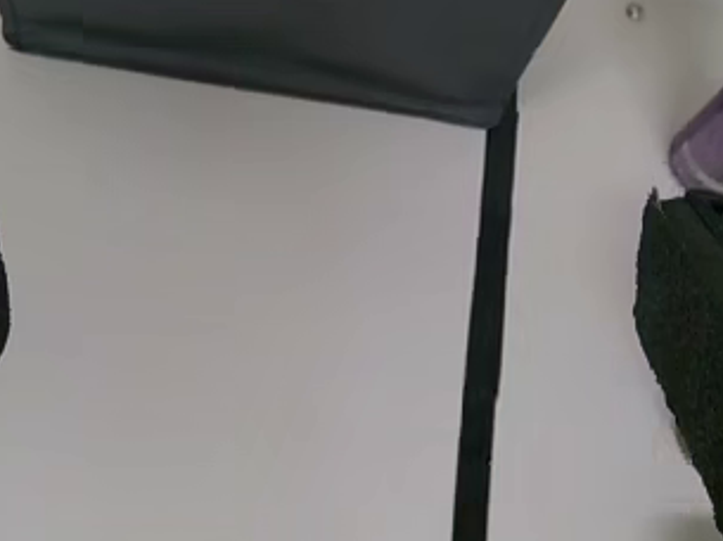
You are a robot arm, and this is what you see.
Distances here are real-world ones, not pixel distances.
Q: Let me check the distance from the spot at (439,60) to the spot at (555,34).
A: around 0.131 m
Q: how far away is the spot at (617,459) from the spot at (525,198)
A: around 0.154 m
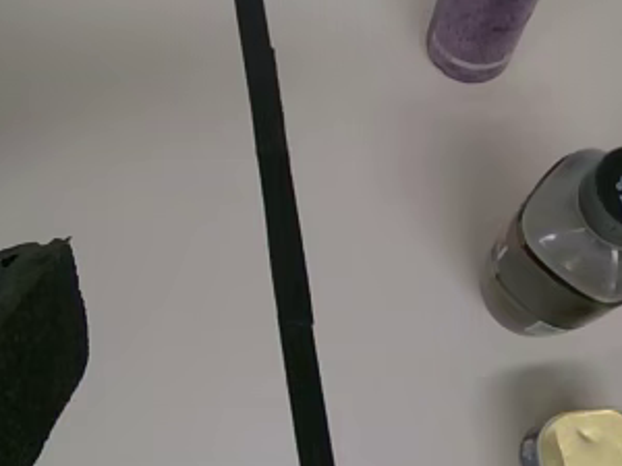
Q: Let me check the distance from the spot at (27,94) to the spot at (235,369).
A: around 0.208 m
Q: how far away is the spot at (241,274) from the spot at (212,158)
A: around 0.074 m
